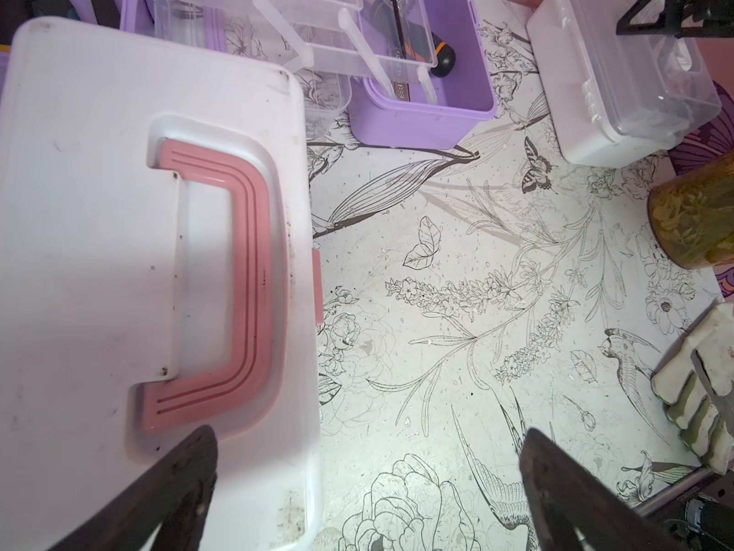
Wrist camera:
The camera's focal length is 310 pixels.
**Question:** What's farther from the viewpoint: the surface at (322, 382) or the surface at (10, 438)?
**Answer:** The surface at (322, 382)

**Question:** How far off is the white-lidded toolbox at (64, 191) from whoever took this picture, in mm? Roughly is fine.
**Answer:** 137 millimeters

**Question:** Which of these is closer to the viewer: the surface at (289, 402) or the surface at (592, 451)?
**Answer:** The surface at (289, 402)

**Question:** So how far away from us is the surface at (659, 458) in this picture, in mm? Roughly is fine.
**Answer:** 396 millimeters

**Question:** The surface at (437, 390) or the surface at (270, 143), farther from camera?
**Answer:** The surface at (437, 390)

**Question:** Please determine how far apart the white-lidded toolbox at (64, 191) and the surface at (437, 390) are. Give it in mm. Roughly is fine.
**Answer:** 307 millimeters

